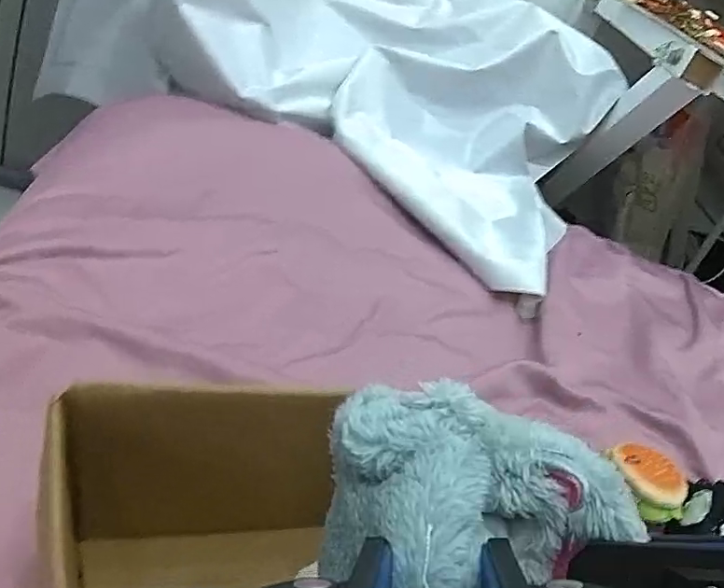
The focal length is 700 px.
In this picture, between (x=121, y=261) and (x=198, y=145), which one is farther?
(x=198, y=145)

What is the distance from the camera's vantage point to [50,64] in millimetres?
731

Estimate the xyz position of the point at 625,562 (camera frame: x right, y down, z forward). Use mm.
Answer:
(63, 63, 148)

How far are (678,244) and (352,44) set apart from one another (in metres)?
0.653

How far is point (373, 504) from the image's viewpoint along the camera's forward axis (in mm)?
158

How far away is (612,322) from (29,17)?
43.12 inches

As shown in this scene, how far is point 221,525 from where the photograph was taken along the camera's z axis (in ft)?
0.971

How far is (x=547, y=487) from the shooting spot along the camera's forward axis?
157 mm

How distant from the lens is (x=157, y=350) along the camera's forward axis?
372 mm

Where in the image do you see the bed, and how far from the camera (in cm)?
(166,271), 43.7 cm

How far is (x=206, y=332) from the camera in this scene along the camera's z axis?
1.329 feet

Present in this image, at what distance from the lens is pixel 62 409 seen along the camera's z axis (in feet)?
0.738

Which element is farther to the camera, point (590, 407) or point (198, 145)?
point (198, 145)

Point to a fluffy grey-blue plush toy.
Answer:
(447, 476)

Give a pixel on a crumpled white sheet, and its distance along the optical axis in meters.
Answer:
(353, 47), 0.729 meters

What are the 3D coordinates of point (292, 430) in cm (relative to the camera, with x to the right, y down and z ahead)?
(-2.8, 5.3, 27.1)

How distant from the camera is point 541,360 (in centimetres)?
48.1

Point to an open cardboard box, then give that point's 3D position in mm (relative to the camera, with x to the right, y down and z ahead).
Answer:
(166, 476), at (-80, 71, 265)

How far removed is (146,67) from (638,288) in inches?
21.91

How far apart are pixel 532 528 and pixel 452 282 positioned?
389 mm

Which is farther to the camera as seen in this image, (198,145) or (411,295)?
(198,145)
